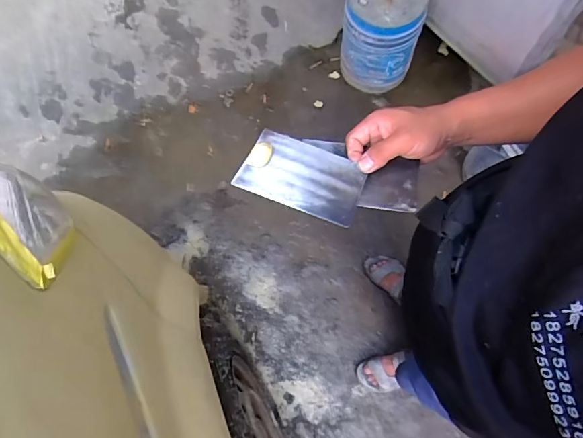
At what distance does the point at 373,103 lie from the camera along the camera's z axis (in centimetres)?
168.1

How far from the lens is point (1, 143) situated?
1.712m

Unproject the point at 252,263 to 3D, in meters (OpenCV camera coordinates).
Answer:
(-0.138, 0.159, 1.424)

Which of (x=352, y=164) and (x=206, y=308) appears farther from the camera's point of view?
(x=206, y=308)

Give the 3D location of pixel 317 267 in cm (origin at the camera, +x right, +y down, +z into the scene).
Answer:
(9.1, 17.1, 140.6)

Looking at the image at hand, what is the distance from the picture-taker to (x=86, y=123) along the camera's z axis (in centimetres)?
167.1

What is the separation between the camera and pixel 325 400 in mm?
1266

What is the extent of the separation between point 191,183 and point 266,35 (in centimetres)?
76.7

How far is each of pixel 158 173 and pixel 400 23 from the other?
1039 mm

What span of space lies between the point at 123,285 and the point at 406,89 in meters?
1.436

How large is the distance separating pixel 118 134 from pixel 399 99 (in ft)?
3.888

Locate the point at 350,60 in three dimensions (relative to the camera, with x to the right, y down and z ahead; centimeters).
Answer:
(22.7, -61.2, 154.4)

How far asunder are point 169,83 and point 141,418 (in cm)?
157.3

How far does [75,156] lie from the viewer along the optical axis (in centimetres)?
164.0

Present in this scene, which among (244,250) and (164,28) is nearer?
(244,250)

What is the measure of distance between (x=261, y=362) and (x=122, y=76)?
1.317 m

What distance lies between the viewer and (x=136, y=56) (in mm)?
1770

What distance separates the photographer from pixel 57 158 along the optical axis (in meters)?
1.638

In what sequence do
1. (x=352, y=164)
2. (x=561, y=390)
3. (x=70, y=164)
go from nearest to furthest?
(x=561, y=390) → (x=352, y=164) → (x=70, y=164)

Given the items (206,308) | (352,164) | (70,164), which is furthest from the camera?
(70,164)

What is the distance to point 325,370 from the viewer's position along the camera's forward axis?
4.247 feet

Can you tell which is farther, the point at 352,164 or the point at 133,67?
the point at 133,67

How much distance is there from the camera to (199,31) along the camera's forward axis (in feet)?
5.865
